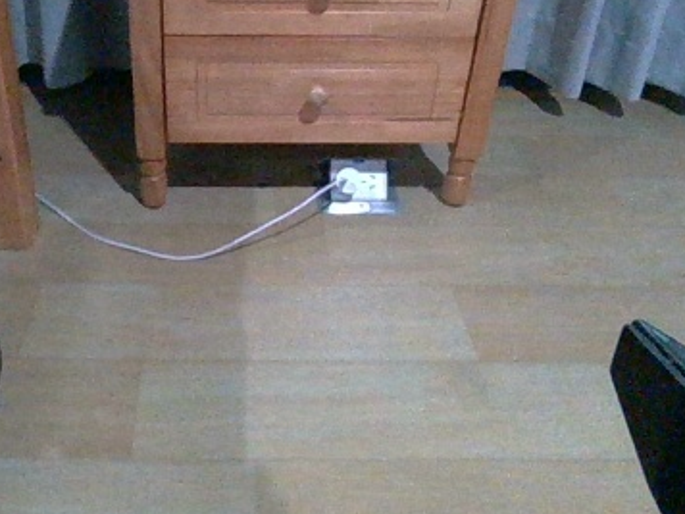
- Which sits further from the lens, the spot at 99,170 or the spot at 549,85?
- The spot at 549,85.
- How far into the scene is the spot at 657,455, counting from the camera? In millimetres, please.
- Roughly 99 mm.
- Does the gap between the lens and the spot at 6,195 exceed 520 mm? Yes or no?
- Yes.
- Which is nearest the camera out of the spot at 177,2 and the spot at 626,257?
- The spot at 177,2.
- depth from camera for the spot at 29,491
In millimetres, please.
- Roughly 647 mm.
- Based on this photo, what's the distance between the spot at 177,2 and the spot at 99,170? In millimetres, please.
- Roughly 348 mm.
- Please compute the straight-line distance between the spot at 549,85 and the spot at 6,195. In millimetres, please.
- Roughly 947 mm.
